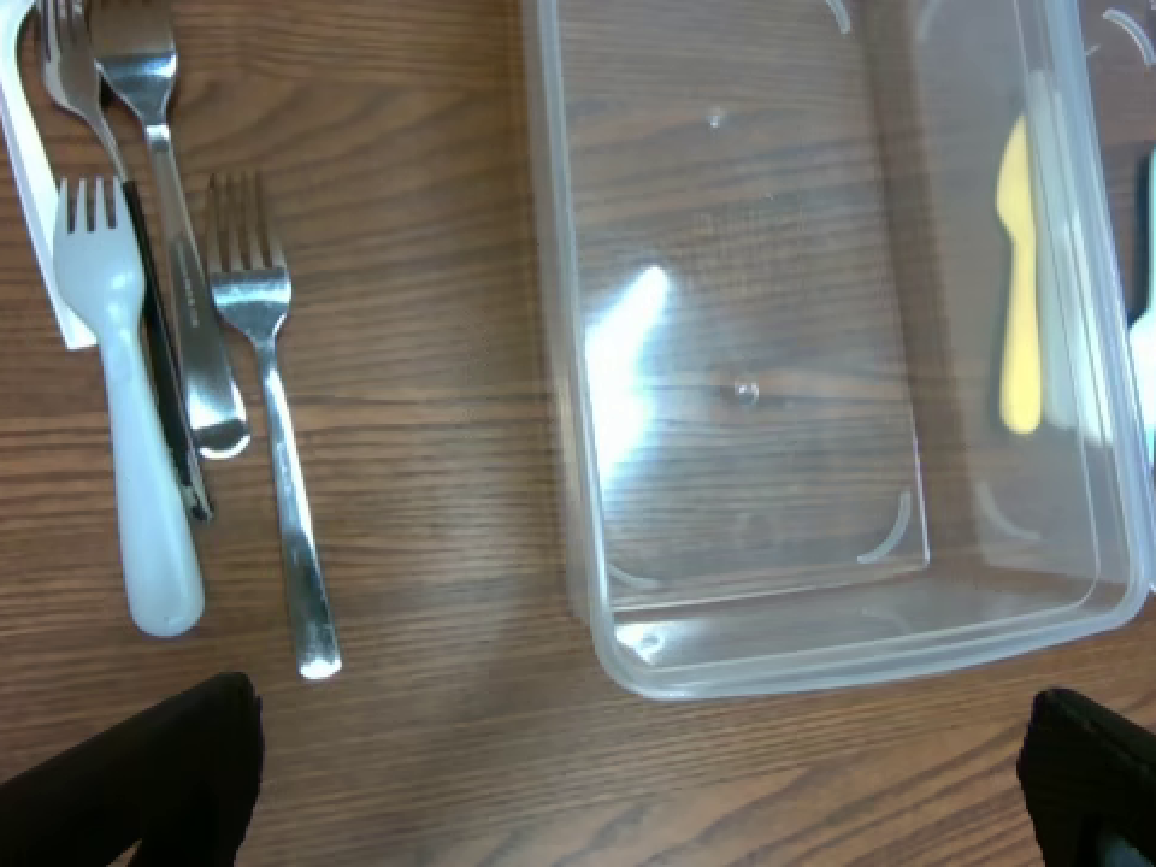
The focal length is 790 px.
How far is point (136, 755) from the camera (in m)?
0.072
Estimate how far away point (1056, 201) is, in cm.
27.2
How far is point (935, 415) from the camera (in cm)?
35.2
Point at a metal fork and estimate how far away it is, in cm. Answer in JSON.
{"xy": [73, 83], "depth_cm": 26.8}
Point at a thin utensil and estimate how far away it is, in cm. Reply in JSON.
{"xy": [99, 273], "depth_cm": 25.8}
